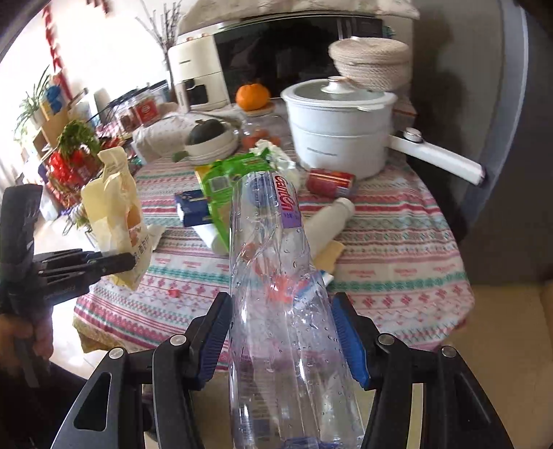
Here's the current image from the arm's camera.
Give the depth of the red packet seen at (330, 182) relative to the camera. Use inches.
Looks like 15 in.
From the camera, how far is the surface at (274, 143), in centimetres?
Somewhere near 56 cm.
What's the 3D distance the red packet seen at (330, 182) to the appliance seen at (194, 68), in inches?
It's about 24 in.
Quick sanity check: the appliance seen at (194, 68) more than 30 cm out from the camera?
yes
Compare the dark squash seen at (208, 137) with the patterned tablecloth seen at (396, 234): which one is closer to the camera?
The nearer one is the patterned tablecloth.
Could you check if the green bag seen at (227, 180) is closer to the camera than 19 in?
yes
